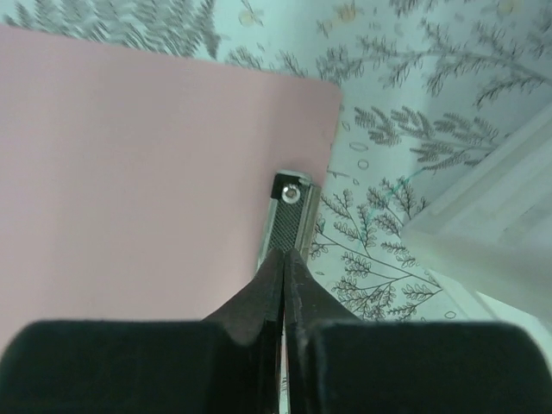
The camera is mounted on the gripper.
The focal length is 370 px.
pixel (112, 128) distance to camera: 9.7 in
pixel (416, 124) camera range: 8.9 in
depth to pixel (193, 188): 9.4 in
